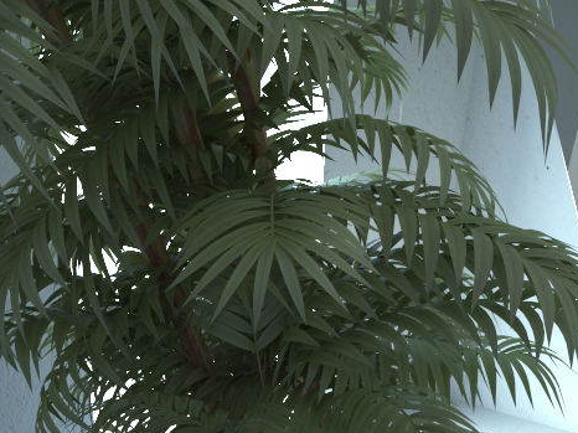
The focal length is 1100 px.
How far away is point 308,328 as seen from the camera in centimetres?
130

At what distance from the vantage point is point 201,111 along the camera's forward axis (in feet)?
4.15

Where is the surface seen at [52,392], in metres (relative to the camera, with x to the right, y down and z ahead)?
(-0.25, 0.19, 1.18)

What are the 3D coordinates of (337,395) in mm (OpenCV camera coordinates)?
(52, 190, 1162)

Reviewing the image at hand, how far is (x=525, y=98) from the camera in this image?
2645mm

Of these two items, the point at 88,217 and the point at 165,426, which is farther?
the point at 165,426

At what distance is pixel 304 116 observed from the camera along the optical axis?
2.73m

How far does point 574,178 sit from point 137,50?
1.63 meters

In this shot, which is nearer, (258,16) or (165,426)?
(258,16)

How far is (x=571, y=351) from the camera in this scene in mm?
1071

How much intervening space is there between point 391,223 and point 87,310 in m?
0.42

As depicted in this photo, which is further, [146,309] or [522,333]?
[146,309]

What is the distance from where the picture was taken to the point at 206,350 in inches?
52.4

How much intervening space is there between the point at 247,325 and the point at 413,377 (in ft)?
0.63

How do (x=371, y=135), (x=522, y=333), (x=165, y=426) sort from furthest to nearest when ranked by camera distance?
(x=165, y=426) > (x=371, y=135) > (x=522, y=333)

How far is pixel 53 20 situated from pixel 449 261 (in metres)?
0.54

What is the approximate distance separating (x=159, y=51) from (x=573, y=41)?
175cm

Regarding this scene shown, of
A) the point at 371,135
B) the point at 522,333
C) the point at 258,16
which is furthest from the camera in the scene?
the point at 371,135

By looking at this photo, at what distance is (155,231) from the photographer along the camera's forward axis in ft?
3.87

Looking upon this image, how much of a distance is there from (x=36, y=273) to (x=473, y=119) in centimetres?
190

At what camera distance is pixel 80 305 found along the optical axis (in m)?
1.31

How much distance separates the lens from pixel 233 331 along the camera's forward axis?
1.22 meters

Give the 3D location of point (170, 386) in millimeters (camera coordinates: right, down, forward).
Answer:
(-137, 197, 1276)
